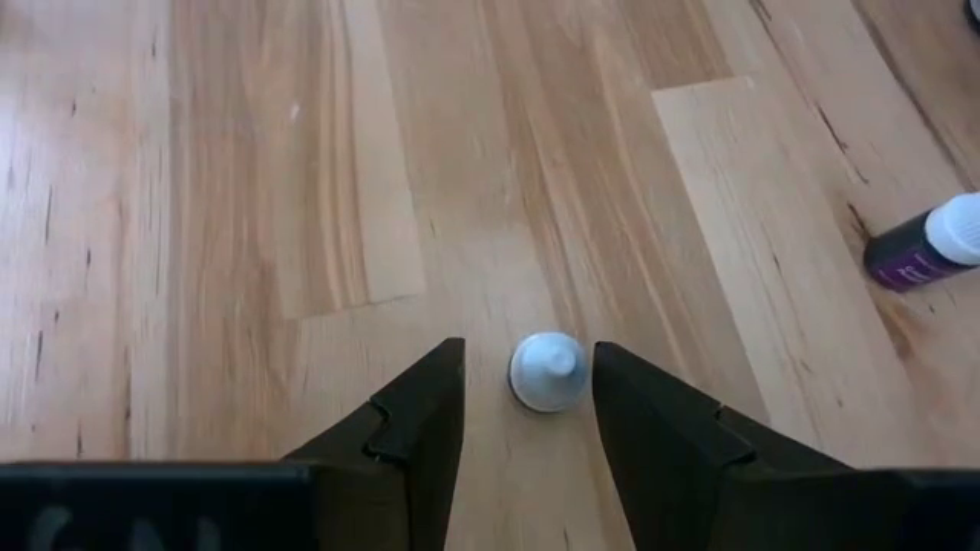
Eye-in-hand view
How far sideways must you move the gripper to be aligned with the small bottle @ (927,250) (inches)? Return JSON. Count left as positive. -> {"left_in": -4.1}
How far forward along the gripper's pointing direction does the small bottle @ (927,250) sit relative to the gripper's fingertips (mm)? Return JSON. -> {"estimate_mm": 27}
